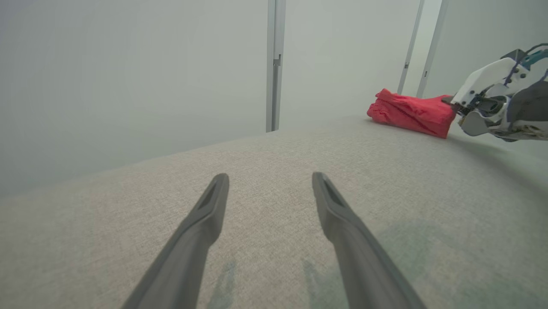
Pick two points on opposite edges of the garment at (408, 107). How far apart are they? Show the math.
True size ≈ 15.0 cm
Edges: (376, 100), (453, 118)
Size in the image = √((453 - 376)² + (118 - 100)²) = 79 px
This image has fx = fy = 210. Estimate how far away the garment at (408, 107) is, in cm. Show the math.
Distance from the camera = focal length × true size / size in the image = 210 × 15.0 / 79 = 39.9 cm
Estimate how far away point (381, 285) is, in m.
0.054
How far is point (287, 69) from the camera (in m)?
0.725
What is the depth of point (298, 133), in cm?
37.8
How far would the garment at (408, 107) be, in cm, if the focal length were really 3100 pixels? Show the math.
Distance from the camera = focal length × true size / size in the image = 3100 × 15.0 / 79 = 588.6 cm
